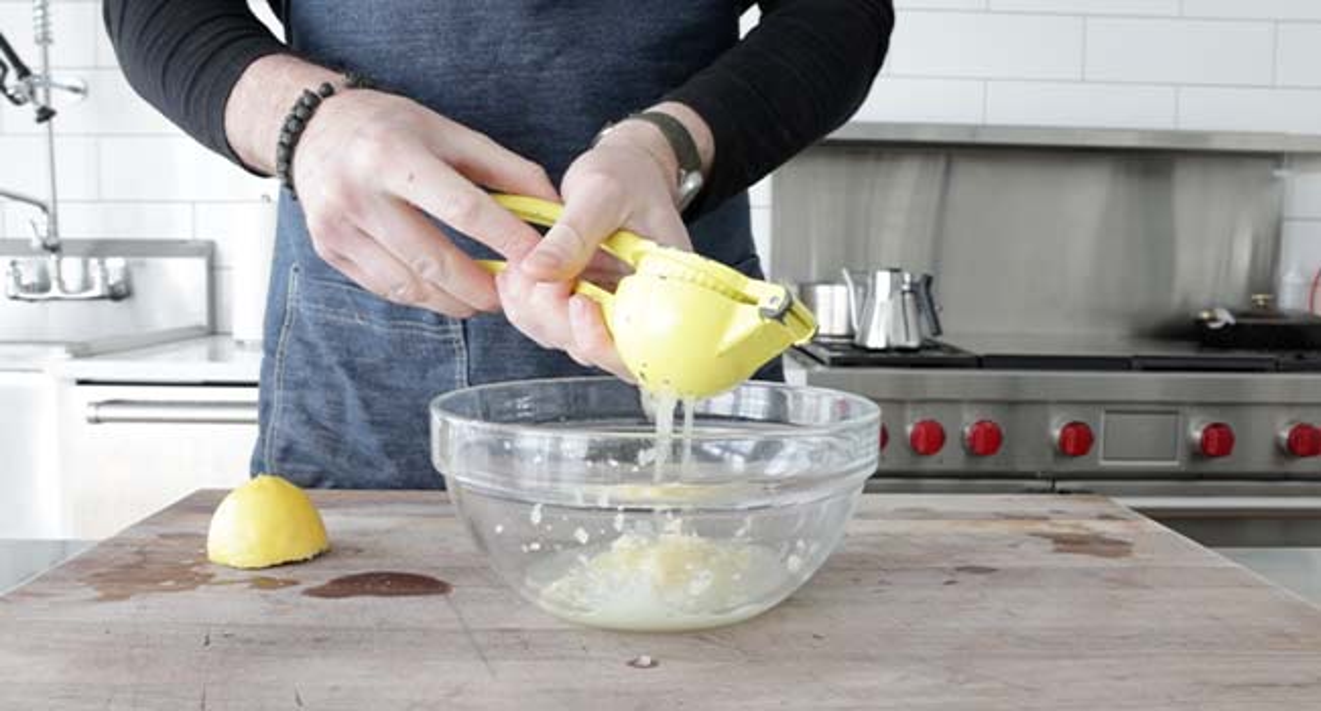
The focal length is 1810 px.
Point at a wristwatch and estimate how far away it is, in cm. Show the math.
Position in the image: (679, 149)
Edges: (637, 114), (704, 183)
Span in the image = sqrt((704 - 637)^2 + (183 - 114)^2) = 96 px
True span ≈ 5.6 cm
Depth = focal length * true span / span in the image = 1810 * 5.6 / 96 = 105.6 cm
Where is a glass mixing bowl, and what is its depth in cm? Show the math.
Position in the image: (655, 496)
Edges: (448, 484), (854, 500)
Span in the image = sqrt((854 - 448)^2 + (500 - 484)^2) = 406 px
True span ≈ 21.1 cm
Depth = focal length * true span / span in the image = 1810 * 21.1 / 406 = 94.1 cm
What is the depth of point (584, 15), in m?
1.229
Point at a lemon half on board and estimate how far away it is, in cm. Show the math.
Position in the image: (265, 527)
Edges: (208, 533), (320, 519)
Span in the image = sqrt((320 - 208)^2 + (533 - 519)^2) = 113 px
True span ≈ 6.4 cm
Depth = focal length * true span / span in the image = 1810 * 6.4 / 113 = 102.5 cm
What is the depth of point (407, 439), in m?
1.244
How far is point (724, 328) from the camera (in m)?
0.902
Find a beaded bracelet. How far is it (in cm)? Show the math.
Position in the image: (301, 122)
Edges: (275, 173), (348, 74)
Span in the image = sqrt((348 - 275)^2 + (173 - 74)^2) = 123 px
True span ≈ 6.9 cm
Depth = focal length * true span / span in the image = 1810 * 6.9 / 123 = 101.5 cm
